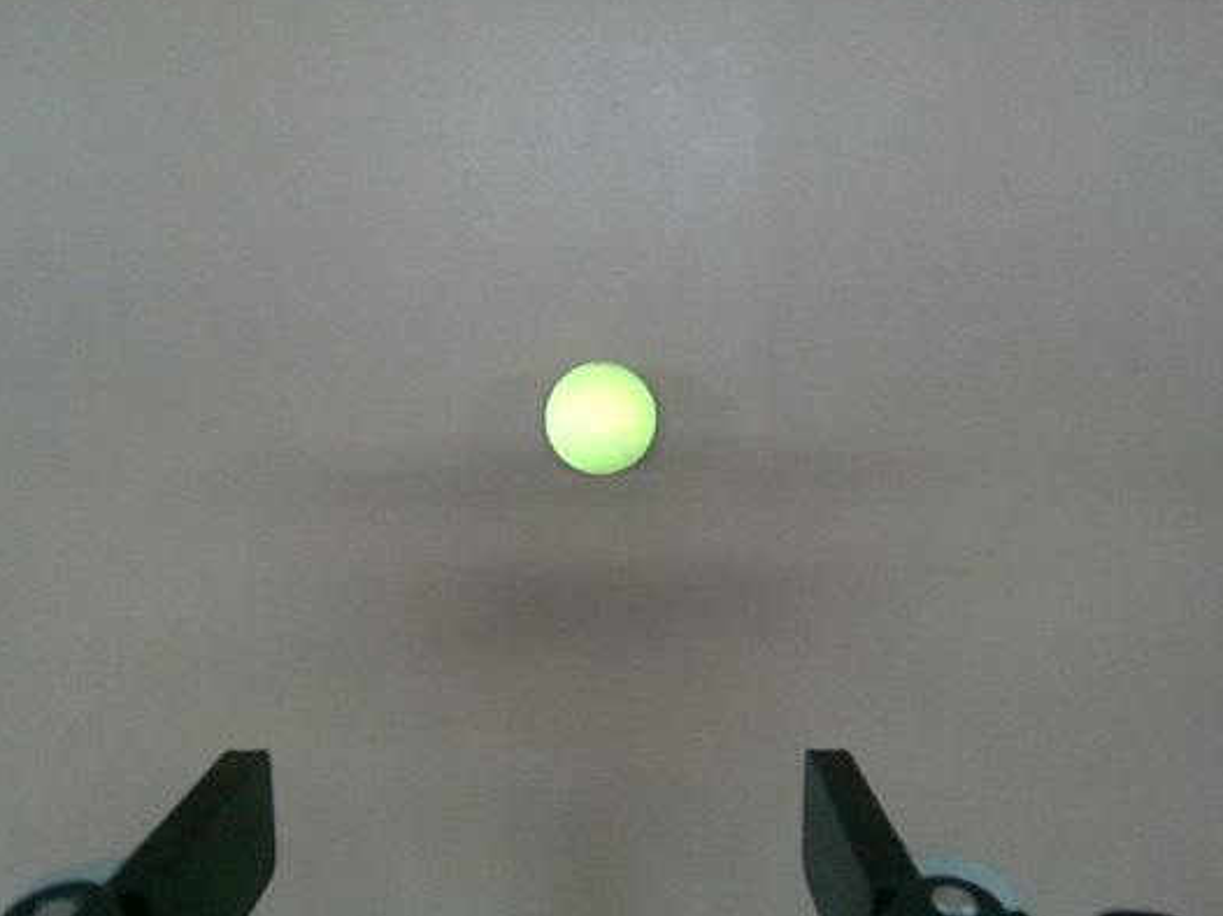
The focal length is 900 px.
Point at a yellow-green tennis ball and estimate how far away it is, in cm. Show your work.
Pixel: (598, 412)
Endpoints: (599, 363), (599, 473)
Span in the image = 473 - 363 = 110 px
Physical span ≈ 6.4 cm
Depth = focal length · physical span / span in the image = 900 · 6.4 / 110 = 52.4 cm
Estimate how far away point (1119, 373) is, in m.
0.554
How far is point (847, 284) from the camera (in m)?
0.550
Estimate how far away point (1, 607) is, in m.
0.602
